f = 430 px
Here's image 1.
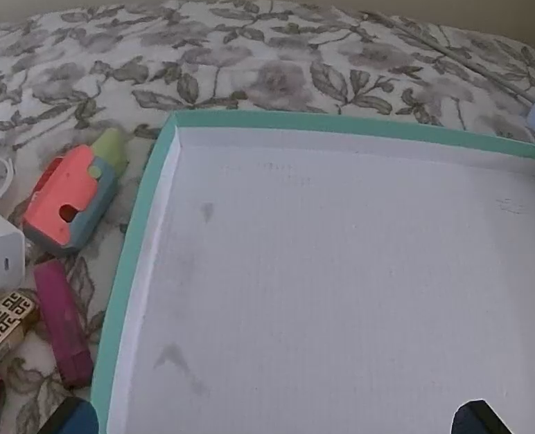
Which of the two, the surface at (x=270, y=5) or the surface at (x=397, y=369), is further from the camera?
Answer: surface at (x=270, y=5)
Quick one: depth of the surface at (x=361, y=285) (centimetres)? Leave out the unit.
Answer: 22.7
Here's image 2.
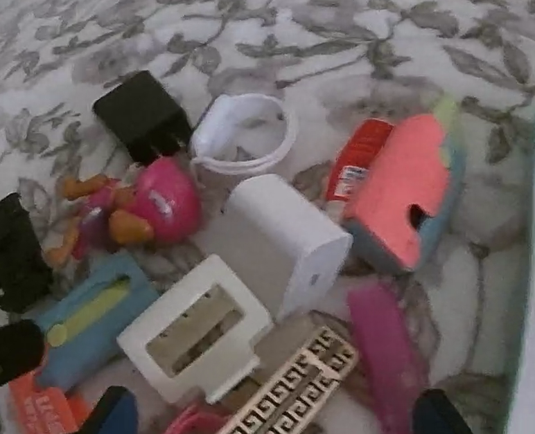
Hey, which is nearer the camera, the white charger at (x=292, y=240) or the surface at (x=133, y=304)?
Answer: white charger at (x=292, y=240)
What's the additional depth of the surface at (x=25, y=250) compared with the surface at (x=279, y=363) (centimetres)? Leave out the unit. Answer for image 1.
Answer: 4.5
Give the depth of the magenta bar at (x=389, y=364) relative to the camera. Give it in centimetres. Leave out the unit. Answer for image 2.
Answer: 14.5
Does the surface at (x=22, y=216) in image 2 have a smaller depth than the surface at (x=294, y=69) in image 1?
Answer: yes
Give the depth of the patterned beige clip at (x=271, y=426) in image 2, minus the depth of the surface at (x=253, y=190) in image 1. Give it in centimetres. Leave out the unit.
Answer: -14.9
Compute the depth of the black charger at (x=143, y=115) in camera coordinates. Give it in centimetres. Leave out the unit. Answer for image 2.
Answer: 21.8
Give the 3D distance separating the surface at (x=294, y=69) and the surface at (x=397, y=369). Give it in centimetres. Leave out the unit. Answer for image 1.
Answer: 26.4
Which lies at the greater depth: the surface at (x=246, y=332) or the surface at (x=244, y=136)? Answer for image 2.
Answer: surface at (x=244, y=136)
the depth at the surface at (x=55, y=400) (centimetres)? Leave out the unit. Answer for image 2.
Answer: 14.5
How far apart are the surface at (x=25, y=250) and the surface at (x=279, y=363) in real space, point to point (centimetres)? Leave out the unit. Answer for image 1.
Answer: 17.6
